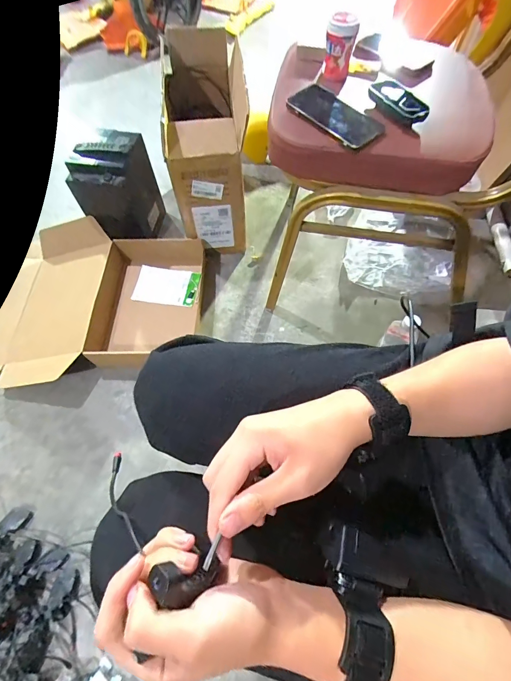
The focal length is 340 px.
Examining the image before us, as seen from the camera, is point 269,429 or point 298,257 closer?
point 269,429

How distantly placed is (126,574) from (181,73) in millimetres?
1141

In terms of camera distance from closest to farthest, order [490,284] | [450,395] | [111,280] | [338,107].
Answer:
[450,395] → [338,107] → [111,280] → [490,284]

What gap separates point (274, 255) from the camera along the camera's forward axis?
105.3 cm

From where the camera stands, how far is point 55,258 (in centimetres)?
102.2

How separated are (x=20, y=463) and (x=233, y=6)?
198.3cm

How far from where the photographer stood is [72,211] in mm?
1086

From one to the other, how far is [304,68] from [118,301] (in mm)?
715

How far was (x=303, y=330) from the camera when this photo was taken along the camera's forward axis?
3.140 feet

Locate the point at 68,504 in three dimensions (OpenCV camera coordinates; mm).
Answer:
(-405, 356, 740)

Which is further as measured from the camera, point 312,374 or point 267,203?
point 267,203

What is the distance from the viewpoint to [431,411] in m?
0.294

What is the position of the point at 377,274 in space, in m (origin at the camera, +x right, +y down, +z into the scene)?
(0.367, -0.198, 1.027)

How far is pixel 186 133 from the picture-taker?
2.482ft

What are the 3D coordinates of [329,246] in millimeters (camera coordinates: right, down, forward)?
(223, -285, 1037)

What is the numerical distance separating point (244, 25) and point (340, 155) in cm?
158.2

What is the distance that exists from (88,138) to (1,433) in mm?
1711

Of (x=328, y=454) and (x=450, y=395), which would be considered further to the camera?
(x=450, y=395)

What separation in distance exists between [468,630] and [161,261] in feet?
3.387

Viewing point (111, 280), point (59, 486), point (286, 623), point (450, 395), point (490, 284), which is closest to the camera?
point (286, 623)

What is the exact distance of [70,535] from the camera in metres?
0.736

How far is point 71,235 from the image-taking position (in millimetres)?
983

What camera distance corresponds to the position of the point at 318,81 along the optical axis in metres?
0.611
